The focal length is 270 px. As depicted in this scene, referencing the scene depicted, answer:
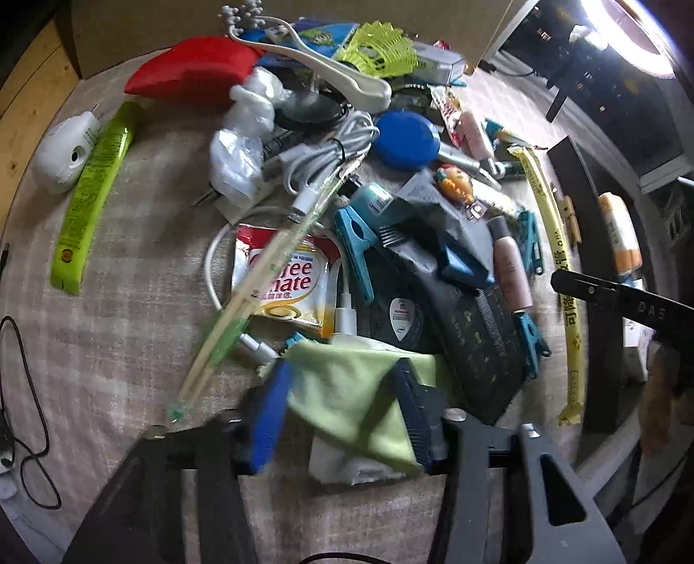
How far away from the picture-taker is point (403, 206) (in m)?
0.139

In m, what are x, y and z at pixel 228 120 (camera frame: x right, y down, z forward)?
(-0.065, -0.097, 0.118)

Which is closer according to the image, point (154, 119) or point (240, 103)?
point (240, 103)

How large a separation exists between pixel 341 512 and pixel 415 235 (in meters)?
0.177

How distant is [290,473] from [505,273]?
7.60 inches

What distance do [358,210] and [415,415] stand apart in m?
0.109

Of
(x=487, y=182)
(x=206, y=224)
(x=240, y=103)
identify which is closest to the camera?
(x=240, y=103)

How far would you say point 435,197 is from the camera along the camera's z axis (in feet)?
0.450

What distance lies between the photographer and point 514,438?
0.061 m

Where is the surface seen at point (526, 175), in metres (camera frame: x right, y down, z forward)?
(0.164, -0.106, 0.181)

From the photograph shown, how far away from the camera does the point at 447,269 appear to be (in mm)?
133

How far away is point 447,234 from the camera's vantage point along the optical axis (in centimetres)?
13.5

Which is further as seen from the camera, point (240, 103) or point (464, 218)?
point (464, 218)

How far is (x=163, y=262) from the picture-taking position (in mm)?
133

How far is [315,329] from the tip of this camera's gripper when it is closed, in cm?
2.2

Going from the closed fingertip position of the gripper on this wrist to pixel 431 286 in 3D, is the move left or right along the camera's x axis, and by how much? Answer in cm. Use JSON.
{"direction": "right", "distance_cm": 4.6}

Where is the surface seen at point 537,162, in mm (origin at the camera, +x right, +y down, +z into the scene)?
(180, -121, 177)

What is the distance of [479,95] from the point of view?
229 millimetres

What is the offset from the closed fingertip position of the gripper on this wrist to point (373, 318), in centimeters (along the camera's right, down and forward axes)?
(1.6, -2.1, 1.1)

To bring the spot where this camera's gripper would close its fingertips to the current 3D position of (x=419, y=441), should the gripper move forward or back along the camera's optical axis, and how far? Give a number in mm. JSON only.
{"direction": "back", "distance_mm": 61}

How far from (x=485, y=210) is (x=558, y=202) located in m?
0.158

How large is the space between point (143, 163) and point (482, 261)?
0.237 m

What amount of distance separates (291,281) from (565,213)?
30.2 cm

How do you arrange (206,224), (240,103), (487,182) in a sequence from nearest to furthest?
(240,103), (206,224), (487,182)

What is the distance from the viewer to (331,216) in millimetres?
156

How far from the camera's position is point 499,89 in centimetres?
24.7

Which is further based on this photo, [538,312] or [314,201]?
[538,312]
